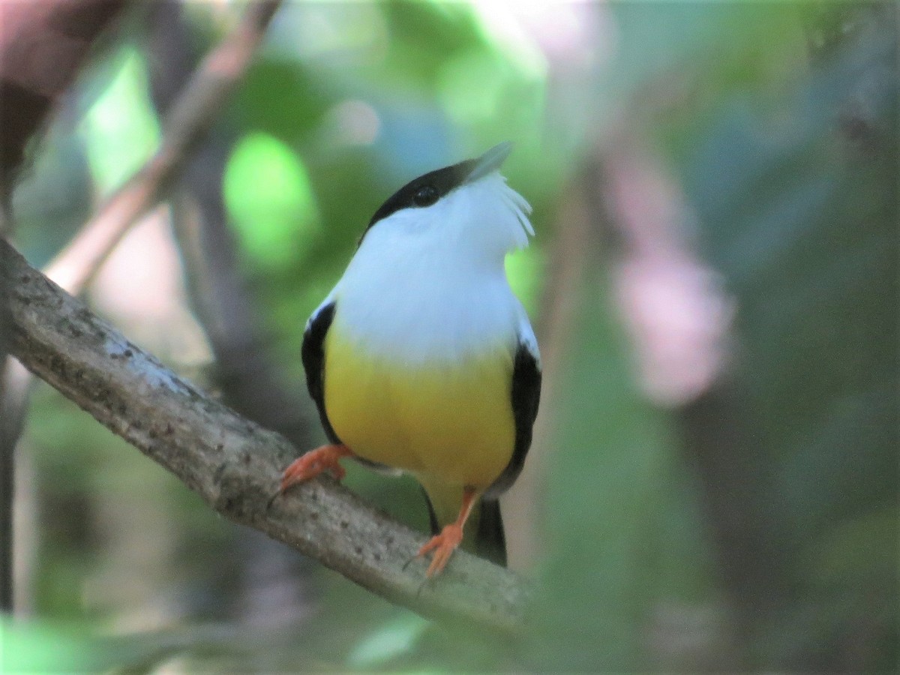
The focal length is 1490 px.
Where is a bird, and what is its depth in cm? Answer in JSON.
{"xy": [431, 354], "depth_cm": 30.6}
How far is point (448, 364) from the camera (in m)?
0.307
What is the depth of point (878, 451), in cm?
15.8
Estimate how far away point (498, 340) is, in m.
0.311
